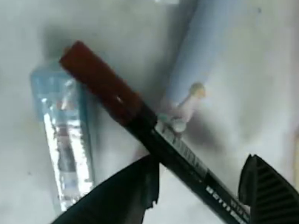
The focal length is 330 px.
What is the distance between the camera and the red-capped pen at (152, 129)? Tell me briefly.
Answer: Estimated at 13.2 cm.
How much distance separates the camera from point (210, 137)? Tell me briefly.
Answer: I'd estimate 15.0 cm.
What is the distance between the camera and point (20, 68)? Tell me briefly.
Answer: It's roughly 13.2 cm from the lens.
